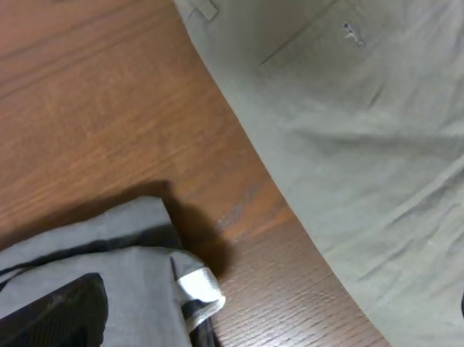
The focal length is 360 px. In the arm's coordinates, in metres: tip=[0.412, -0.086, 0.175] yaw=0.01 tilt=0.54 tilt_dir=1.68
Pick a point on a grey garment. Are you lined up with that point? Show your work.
Grey garment: at (433, 87)
Spot straight below the gripper: (297, 240)
Error right in the image ≈ 0.095 m
Error up in the image ≈ 0.108 m
Image right, in the arm's axes = (cos(yaw), sin(yaw)) = (cos(0.01), sin(0.01)) = (1.000, 0.010)
Image up, in the arm's axes = (-sin(yaw), cos(yaw)) = (-0.010, 1.000)
Move = error right × image right + error up × image up = 0.095 × (1.000, 0.010) + 0.108 × (-0.010, 1.000) = (0.094, 0.109) m
Goal = tip + move = (0.412, -0.086) + (0.094, 0.109) = (0.506, 0.023) m
Length of the move = √(0.094² + 0.109²) = 0.144 m
Lined up (within 0.02 m)? 0.144 ≥ 0.02, so no
